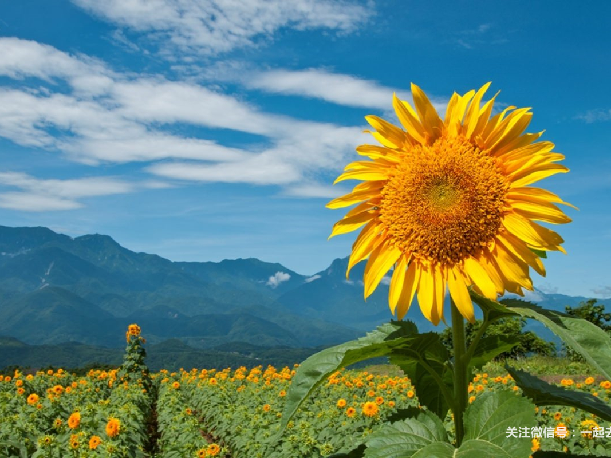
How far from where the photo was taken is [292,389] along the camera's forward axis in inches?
79.4

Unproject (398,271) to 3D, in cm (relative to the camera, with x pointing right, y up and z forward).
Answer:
(37, -17, 209)

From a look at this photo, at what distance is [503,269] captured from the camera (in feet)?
6.63

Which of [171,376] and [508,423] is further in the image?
[171,376]

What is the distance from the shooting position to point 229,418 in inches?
391

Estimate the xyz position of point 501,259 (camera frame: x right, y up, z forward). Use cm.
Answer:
(74, -11, 203)

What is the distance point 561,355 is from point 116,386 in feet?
66.9

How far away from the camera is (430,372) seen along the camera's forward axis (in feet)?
7.19

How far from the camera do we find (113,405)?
34.4 ft

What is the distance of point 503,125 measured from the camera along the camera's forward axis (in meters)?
2.06

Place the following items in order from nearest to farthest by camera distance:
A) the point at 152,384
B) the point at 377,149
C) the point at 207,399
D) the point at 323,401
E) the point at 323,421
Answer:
the point at 377,149 → the point at 323,421 → the point at 323,401 → the point at 207,399 → the point at 152,384

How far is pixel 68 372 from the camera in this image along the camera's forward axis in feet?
61.7

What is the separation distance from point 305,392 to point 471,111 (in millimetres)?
1240

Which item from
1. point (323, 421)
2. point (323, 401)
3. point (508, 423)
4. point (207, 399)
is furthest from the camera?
point (207, 399)

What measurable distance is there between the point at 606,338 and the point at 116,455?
21.0ft

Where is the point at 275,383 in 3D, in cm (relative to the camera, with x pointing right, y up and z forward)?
(-76, -396, 1370)

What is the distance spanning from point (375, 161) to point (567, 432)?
492cm

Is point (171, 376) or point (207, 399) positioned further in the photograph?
point (171, 376)

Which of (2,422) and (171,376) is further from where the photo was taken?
(171,376)

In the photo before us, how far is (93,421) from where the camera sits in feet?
26.2

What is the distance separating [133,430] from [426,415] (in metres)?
7.49

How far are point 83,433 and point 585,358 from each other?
692 centimetres

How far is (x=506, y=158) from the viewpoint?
210cm
